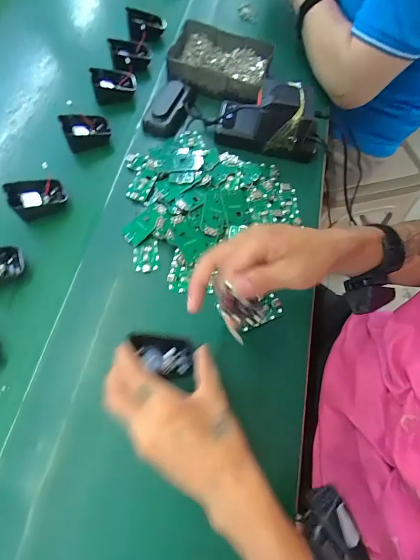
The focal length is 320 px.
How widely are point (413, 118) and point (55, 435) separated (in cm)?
79.7

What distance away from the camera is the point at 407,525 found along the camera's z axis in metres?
0.337

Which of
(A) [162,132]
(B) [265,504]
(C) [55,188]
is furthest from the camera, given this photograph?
(A) [162,132]

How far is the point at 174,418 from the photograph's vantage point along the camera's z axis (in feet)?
0.790

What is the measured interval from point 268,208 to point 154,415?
0.309 metres

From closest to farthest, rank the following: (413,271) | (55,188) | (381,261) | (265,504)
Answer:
(265,504)
(381,261)
(413,271)
(55,188)

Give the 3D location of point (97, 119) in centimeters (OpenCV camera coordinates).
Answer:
(-16.6, -23.7, 46.8)

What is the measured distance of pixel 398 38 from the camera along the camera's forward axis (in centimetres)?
47.1

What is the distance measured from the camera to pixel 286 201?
45.5 cm

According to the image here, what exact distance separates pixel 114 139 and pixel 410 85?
1.673 feet

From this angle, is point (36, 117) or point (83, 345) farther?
point (36, 117)

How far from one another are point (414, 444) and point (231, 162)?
413mm

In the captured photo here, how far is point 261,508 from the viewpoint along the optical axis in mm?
235

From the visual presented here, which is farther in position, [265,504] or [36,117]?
[36,117]

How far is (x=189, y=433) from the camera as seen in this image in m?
0.239

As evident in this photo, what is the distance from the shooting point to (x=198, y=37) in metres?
0.539

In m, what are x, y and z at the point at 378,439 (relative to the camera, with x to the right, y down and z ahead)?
(0.203, 0.193, 0.380)

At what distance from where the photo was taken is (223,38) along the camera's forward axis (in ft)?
1.789

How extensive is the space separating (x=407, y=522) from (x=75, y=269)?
0.486 meters

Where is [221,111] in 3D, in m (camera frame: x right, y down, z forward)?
(0.018, -0.261, 0.487)

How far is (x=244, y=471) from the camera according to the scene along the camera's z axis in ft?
0.787

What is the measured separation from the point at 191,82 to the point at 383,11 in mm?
294
